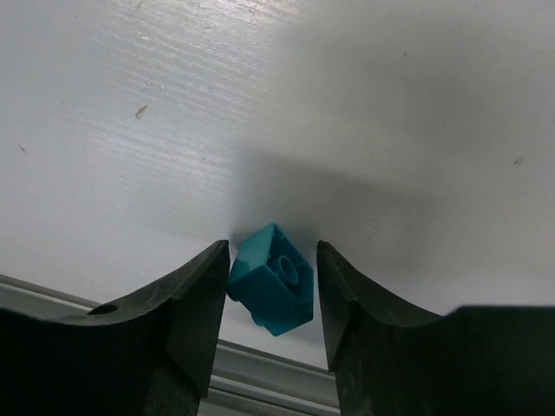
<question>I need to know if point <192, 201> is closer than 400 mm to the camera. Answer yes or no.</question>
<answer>yes</answer>
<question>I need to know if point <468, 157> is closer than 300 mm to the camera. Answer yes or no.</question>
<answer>yes</answer>
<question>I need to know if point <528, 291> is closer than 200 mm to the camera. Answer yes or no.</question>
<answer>yes</answer>
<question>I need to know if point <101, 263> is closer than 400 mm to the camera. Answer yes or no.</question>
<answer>yes</answer>
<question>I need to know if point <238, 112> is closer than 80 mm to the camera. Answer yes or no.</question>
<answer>no</answer>
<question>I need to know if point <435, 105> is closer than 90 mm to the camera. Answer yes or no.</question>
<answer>no</answer>
